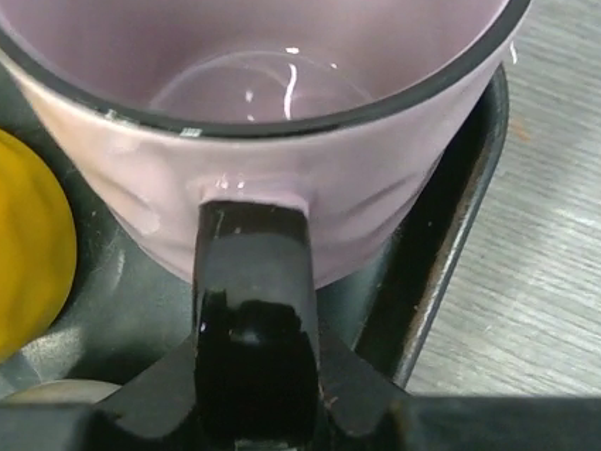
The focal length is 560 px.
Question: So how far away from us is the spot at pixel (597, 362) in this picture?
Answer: 0.169 m.

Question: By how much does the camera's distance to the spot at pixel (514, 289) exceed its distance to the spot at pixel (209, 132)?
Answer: 0.101 m.

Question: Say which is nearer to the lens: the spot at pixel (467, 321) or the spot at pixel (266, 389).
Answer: The spot at pixel (266, 389).

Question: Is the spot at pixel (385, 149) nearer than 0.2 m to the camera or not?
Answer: Yes.

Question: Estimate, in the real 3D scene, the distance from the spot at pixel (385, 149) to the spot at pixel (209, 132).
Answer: 0.026 m.

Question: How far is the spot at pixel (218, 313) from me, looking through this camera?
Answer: 0.071 m.

